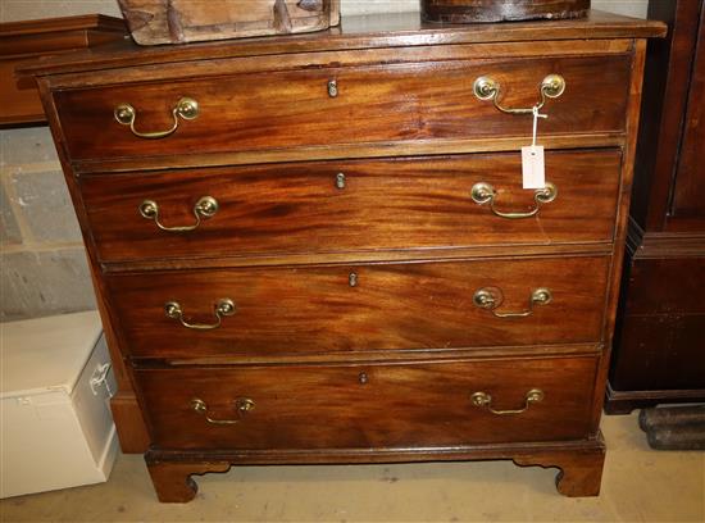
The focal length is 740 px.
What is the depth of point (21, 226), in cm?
180.7
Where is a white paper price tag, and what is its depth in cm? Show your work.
Pixel: (533, 158)
Edge pixels: (532, 187), (536, 107)
Span in pixels = √((536 − 532)² + (187 − 107)²) = 80 px
True span ≈ 13.0 cm
Distance = focal length × true span ÷ span in pixels = 740 × 13.0 ÷ 80 = 120.2 cm
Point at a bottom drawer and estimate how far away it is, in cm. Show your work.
Pixel: (372, 403)
Edge pixels: (149, 410), (591, 399)
Span in pixels = √((591 − 149)² + (410 − 399)²) = 442 px
True span ≈ 86.4 cm
Distance = focal length × true span ÷ span in pixels = 740 × 86.4 ÷ 442 = 144.7 cm
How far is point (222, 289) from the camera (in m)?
1.34
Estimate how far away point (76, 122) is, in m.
1.22
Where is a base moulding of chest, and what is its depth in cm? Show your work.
Pixel: (526, 455)
Edge pixels: (149, 467), (603, 459)
Span in pixels = √((603 − 149)² + (467 − 459)²) = 454 px
True span ≈ 92.5 cm
Distance = focal length × true span ÷ span in pixels = 740 × 92.5 ÷ 454 = 150.8 cm
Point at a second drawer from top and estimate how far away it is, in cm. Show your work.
Pixel: (354, 208)
Edge pixels: (89, 215), (615, 196)
Span in pixels = √((615 − 89)² + (215 − 196)²) = 526 px
True span ≈ 89.0 cm
Distance = focal length × true span ÷ span in pixels = 740 × 89.0 ÷ 526 = 125.2 cm
